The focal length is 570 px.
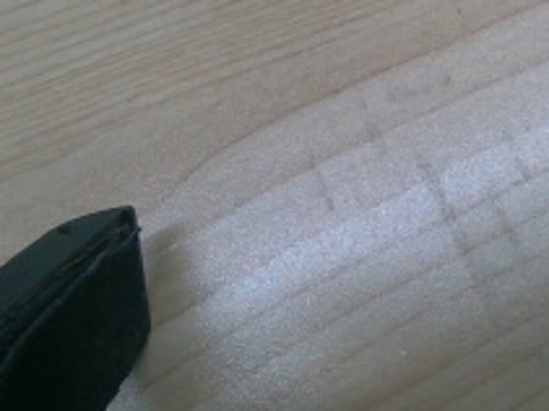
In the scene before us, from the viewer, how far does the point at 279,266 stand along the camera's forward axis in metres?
0.100

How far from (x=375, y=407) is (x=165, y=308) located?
4.0 centimetres

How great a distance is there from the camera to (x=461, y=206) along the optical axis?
0.098 m

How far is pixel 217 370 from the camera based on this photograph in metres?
0.098

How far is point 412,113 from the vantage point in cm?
10.3

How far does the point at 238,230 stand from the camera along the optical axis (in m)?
0.103

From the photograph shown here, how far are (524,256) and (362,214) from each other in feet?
0.096

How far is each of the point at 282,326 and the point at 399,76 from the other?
5.1 centimetres

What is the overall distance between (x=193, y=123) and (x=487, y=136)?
0.055 m

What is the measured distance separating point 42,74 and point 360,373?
8.2cm

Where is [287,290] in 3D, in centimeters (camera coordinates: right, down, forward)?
(0.3, 1.5, 9.9)

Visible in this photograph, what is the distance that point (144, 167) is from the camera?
4.24 inches

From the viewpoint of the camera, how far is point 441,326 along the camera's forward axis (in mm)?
94

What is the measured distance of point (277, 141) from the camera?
0.105 metres

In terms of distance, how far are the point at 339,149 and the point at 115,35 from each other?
0.050 m

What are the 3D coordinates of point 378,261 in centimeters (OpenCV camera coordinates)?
(1.8, 1.0, 9.8)

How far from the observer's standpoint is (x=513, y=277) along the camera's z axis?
94mm

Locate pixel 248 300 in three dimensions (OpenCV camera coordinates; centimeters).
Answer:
(-0.4, 1.6, 10.0)
